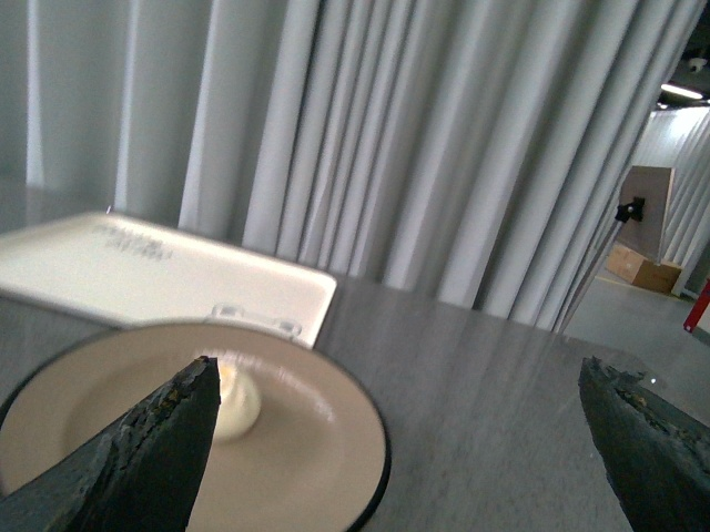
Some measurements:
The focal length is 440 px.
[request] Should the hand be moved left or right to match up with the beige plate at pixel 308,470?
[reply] Left.
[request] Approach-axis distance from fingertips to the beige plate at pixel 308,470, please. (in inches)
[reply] About 4.3 inches.
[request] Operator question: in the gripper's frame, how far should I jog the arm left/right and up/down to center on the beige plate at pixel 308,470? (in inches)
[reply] 1.5 inches left, then 7.4 inches down.
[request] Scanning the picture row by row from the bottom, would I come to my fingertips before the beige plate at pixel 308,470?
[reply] No.
